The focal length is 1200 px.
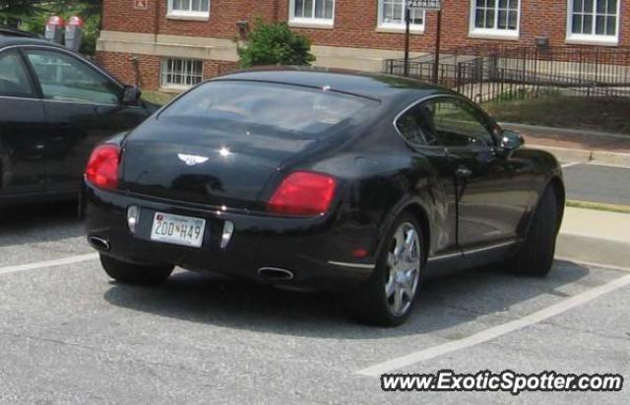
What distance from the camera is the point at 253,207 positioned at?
6.60 m

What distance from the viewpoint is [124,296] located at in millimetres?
7480

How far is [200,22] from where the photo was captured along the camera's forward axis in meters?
35.2

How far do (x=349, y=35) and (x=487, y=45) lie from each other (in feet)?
13.4

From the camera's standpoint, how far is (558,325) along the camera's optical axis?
7.45 m

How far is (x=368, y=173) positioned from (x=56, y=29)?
17195mm

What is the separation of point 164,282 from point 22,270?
1.02 metres

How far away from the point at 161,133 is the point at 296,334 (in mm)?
1465

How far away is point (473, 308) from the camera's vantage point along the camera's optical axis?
787 cm

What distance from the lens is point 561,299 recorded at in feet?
27.2

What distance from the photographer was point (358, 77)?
26.1 ft

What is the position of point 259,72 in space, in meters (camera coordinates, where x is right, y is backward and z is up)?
(-0.37, -8.01, 0.87)

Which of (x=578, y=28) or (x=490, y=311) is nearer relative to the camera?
(x=490, y=311)

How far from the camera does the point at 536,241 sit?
8.90 meters

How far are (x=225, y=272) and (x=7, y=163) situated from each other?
3099 mm

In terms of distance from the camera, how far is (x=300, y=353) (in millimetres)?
6309

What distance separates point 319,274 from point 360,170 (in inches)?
25.3

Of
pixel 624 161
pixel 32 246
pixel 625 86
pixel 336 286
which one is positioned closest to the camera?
pixel 336 286

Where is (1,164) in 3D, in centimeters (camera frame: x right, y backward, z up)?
(-237, -907, 29)

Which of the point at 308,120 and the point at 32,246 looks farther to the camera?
the point at 32,246

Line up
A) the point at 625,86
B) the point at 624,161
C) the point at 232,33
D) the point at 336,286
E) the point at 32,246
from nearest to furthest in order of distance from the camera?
the point at 336,286, the point at 32,246, the point at 624,161, the point at 625,86, the point at 232,33

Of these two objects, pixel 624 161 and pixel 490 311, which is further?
pixel 624 161

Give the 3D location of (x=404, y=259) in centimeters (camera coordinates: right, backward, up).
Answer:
(53, -710, -34)
